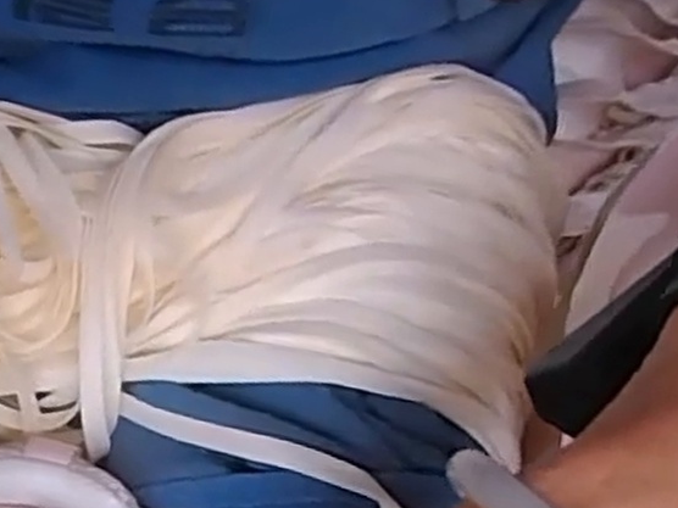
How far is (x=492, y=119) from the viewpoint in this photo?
1.240ft

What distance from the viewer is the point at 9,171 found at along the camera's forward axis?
308 mm

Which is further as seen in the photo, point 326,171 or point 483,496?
point 326,171

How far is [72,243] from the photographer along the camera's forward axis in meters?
0.311

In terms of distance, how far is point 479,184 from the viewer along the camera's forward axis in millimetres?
365

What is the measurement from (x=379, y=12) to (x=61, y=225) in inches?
4.86

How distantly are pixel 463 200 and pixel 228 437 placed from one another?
0.120 m

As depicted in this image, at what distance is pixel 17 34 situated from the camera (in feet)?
0.945

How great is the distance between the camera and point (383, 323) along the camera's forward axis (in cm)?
32.5

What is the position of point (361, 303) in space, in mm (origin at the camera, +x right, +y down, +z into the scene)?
(7, 17, 326)

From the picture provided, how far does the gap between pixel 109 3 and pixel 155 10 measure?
0.54 inches

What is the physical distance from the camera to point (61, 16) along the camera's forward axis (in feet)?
0.922

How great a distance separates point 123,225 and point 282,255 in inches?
2.17

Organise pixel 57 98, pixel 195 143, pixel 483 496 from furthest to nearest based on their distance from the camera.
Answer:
pixel 195 143, pixel 57 98, pixel 483 496

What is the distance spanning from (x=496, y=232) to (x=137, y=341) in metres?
0.136

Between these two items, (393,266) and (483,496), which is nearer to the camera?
(483,496)

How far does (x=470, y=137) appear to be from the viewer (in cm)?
36.9

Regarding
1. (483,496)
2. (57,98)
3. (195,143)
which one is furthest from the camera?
(195,143)

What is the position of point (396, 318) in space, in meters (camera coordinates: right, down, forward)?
(0.018, 0.021, 0.326)

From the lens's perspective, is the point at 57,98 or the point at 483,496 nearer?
the point at 483,496

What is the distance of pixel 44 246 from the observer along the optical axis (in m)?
0.307

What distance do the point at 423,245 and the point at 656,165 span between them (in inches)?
3.06

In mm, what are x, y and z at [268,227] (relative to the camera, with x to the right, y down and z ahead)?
(-24, -9, 333)
